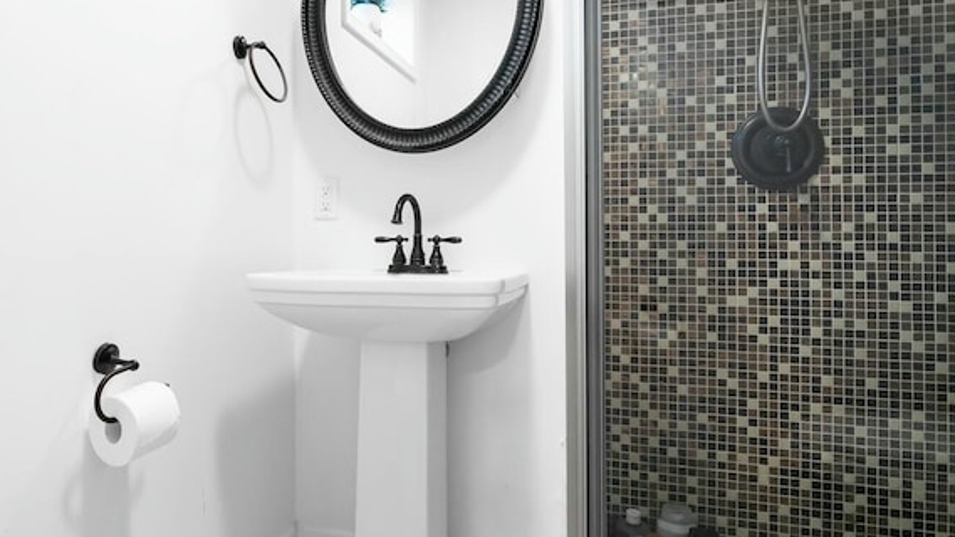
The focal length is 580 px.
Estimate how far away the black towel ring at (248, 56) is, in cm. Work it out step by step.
Endpoints: (236, 35), (286, 101)
Actual size ≈ 21.9 cm
Apparent size = √((286 - 236)² + (101 - 35)²) = 83 px
Distance = focal length · actual size / apparent size = 580 · 21.9 / 83 = 153.0 cm
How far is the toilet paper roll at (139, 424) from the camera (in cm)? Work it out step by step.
Endpoints: (89, 439), (180, 408)
Actual size ≈ 17.8 cm
Apparent size = √((180 - 89)² + (439 - 408)²) = 96 px
Distance = focal length · actual size / apparent size = 580 · 17.8 / 96 = 107.5 cm
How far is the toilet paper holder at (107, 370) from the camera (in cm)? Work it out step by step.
Endpoints: (120, 351), (96, 415)
Actual size ≈ 13.4 cm
Apparent size = √((120 - 96)² + (415 - 351)²) = 68 px
Distance = focal length · actual size / apparent size = 580 · 13.4 / 68 = 114.3 cm
